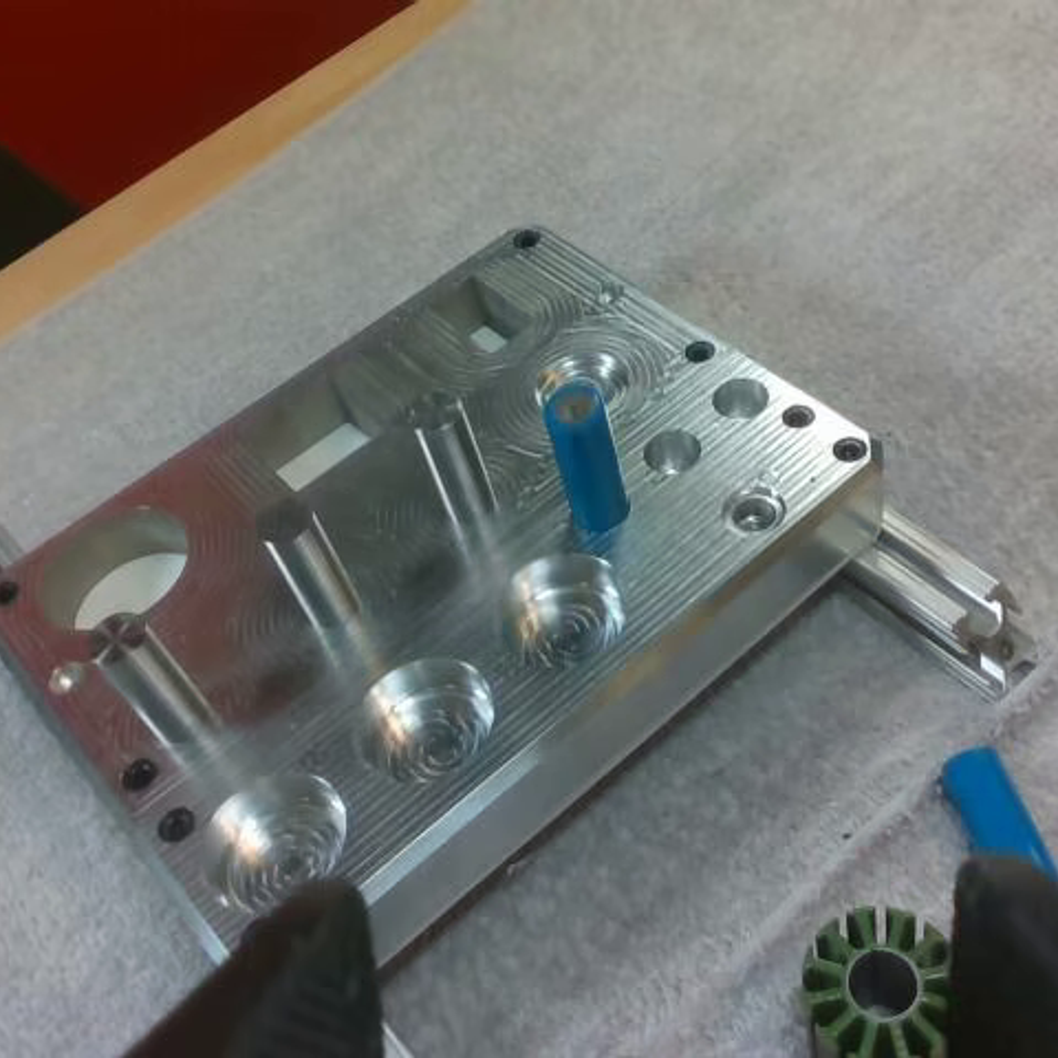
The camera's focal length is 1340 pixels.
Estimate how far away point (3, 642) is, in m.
0.428
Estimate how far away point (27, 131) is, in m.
0.940
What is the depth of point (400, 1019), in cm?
39.0
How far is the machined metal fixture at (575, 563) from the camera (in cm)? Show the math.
Actual span ≈ 24.5 cm
Opposite edges: (126, 819), (837, 414)
Span in pixels = √((837 − 126)² + (819 − 414)²) = 818 px
Depth = focal length × actual span ÷ span in pixels = 1340 × 24.5 ÷ 818 = 40.1 cm
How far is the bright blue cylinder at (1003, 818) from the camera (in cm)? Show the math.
Actual span ≈ 1.8 cm
Opposite edges: (969, 837), (1025, 807)
Span in pixels = √((1025 − 969)² + (837 − 807)²) = 64 px
Depth = focal length × actual span ÷ span in pixels = 1340 × 1.8 ÷ 64 = 37.7 cm
